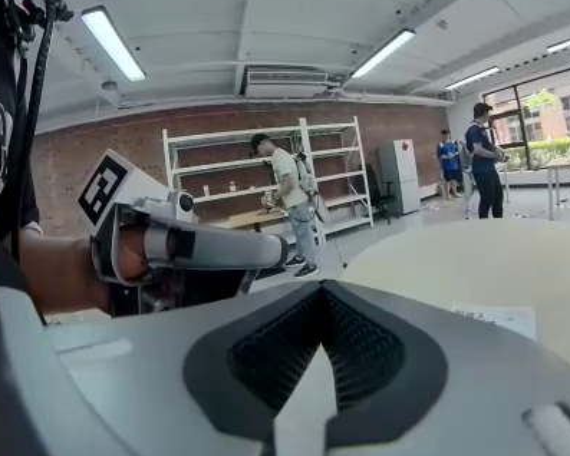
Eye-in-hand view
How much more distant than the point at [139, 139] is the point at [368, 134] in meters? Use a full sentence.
The point at [368, 134] is more remote from the camera than the point at [139, 139] by 0.81 m.
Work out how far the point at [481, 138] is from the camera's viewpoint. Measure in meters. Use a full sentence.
The distance between the camera and the point at [481, 138] comes out to 1.76 m.
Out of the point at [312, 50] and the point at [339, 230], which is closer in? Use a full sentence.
In the comparison between the point at [312, 50] and the point at [339, 230], the closer to the camera is the point at [312, 50].
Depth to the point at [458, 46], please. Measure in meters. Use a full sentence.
In this image, the depth of the point at [458, 46] is roughly 1.96 m.
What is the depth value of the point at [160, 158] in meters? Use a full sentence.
The depth of the point at [160, 158] is 3.23 m.
